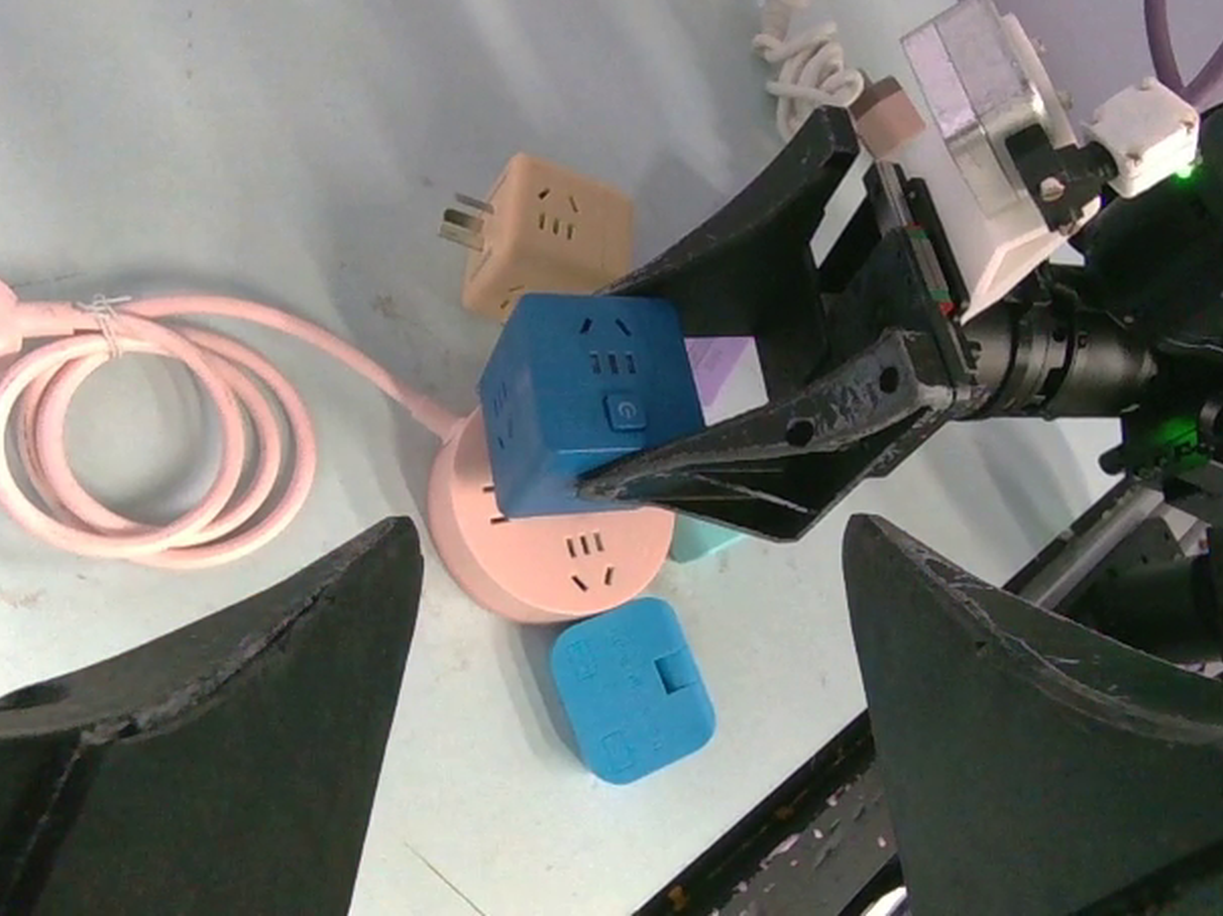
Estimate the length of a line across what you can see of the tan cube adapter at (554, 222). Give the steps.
Real span ≈ 7.3 cm
Opposite edges: (469, 251), (628, 199)
Apparent span = √((628 − 469)² + (251 − 199)²) = 167 px
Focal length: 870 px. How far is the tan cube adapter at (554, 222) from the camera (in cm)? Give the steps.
Distance from the camera = focal length × real span ÷ apparent span = 870 × 7.3 ÷ 167 = 38.0 cm
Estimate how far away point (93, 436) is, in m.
0.30
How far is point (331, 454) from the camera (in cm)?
33.9
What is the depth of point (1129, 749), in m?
0.06
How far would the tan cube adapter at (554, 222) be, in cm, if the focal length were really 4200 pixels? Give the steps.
Distance from the camera = focal length × real span ÷ apparent span = 4200 × 7.3 ÷ 167 = 183.6 cm
